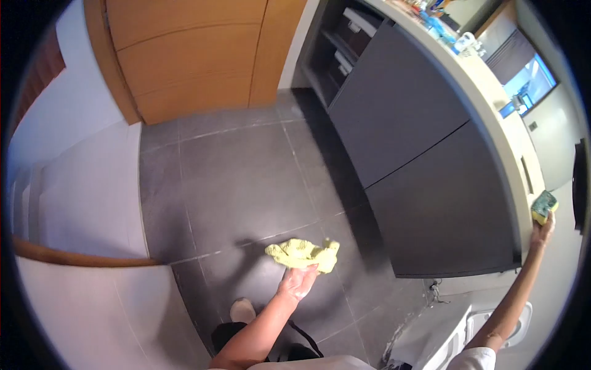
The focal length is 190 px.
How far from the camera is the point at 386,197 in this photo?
0.66 m

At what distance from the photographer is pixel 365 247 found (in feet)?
3.09

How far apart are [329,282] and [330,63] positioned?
1.18m

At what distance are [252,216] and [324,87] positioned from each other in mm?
787

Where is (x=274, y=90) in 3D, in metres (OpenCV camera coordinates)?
(-0.137, -0.551, 0.985)

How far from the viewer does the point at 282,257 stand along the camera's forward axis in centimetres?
38.8

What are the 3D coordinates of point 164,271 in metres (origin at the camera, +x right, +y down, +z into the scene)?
(-0.552, 0.349, 0.579)

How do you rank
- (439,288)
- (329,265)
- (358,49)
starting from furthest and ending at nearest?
(439,288) → (358,49) → (329,265)

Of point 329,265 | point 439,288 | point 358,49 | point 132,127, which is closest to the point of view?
point 329,265

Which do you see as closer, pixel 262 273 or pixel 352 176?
pixel 262 273

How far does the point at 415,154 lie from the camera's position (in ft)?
1.64

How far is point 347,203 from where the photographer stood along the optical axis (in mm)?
984

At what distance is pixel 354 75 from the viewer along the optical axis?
628 millimetres

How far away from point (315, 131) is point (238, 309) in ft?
3.30

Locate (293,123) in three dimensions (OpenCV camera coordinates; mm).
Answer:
(-27, -380, 1105)

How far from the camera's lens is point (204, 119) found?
3.108 feet

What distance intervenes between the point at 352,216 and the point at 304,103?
2.490 feet

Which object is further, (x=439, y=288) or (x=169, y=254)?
(x=439, y=288)

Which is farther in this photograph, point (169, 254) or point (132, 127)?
point (132, 127)

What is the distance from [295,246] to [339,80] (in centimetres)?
96.6

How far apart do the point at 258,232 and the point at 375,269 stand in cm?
67.3

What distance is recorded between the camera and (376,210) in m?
0.73

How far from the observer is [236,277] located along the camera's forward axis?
2.438 feet
